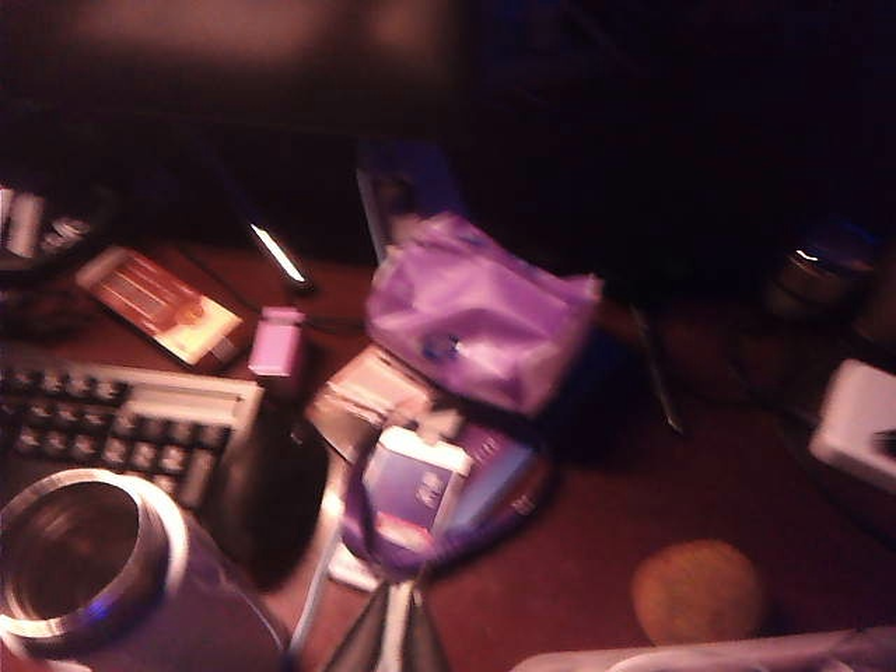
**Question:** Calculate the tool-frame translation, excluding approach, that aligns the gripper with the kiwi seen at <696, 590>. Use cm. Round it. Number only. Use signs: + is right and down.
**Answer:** (14, 21)

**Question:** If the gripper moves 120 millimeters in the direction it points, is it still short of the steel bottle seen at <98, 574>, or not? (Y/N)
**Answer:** N

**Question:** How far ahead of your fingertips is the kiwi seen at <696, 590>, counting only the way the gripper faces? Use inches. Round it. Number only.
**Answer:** 7

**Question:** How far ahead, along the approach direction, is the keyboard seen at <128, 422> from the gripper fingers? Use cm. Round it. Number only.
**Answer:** 28

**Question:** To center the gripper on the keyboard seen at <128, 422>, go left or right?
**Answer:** left

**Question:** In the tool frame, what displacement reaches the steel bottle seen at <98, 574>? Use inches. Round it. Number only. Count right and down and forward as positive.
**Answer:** (-5, 4, 3)

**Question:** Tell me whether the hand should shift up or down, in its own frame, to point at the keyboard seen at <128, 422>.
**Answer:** down

